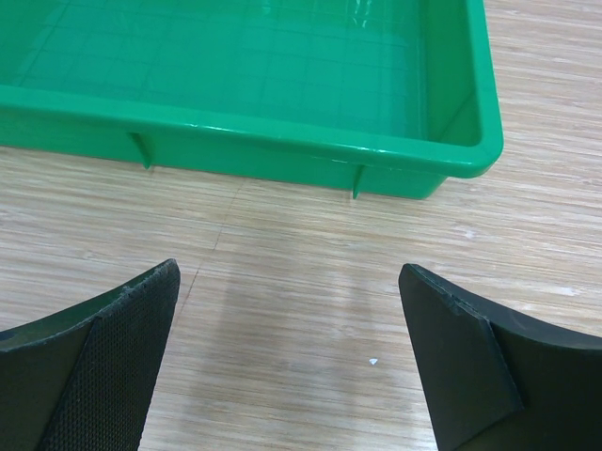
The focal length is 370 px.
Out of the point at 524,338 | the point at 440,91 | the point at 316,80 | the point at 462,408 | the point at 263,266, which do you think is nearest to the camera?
the point at 524,338

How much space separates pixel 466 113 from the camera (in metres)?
0.195

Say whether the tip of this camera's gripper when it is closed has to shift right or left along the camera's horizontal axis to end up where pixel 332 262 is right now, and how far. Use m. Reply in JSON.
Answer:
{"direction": "right", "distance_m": 0.021}

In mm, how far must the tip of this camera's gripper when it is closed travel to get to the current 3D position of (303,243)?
66

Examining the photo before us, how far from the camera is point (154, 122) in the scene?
0.560 ft

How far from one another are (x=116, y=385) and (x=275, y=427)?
10.0cm

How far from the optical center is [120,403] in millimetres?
100

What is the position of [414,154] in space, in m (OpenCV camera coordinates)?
(0.052, -0.034, 0.169)

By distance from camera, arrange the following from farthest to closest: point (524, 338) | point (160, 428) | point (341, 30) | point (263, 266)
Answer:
point (341, 30) > point (263, 266) > point (160, 428) > point (524, 338)

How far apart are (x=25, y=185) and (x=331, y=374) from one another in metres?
0.211

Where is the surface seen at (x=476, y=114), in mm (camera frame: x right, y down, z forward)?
(87, -57, 184)

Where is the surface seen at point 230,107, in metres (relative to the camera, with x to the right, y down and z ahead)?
(-0.048, -0.081, 0.250)

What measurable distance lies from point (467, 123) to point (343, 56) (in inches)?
4.83

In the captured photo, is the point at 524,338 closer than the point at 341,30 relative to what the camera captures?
Yes

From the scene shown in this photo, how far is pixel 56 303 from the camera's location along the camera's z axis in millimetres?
193

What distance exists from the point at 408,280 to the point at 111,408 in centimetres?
10.5

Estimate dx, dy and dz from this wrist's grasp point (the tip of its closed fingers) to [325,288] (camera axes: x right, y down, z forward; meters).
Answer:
(0.017, 0.016, 0.055)

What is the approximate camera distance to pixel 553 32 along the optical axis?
303mm

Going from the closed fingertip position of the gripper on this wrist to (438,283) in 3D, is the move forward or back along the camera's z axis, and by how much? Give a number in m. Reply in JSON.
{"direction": "back", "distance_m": 0.030}

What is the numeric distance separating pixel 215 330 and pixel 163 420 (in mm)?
47

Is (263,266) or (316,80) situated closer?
(263,266)

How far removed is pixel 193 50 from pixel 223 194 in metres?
0.123

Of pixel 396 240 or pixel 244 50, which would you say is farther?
pixel 244 50

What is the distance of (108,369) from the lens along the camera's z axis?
9.3 cm

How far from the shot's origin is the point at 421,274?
13.0 centimetres

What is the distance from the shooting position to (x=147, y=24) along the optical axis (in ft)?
0.913

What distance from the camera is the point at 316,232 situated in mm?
218
